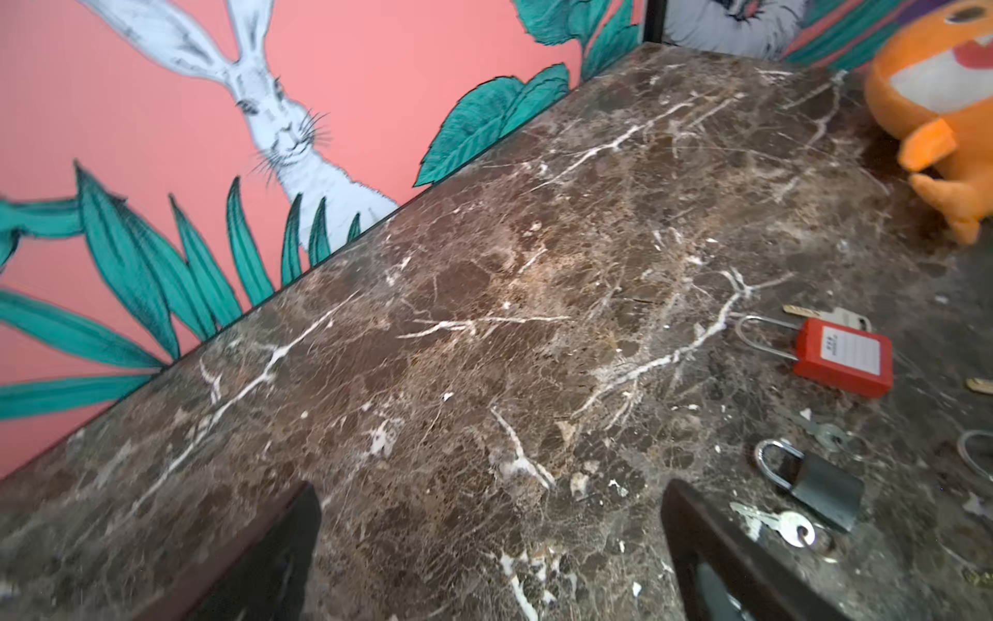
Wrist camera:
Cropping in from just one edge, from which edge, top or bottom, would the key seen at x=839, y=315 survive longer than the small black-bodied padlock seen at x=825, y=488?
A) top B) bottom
B

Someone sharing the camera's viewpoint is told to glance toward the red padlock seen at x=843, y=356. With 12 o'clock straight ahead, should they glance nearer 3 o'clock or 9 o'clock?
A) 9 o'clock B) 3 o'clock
B

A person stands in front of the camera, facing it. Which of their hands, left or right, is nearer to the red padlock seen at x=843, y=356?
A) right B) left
B

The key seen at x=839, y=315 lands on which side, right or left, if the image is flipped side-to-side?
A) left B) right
A

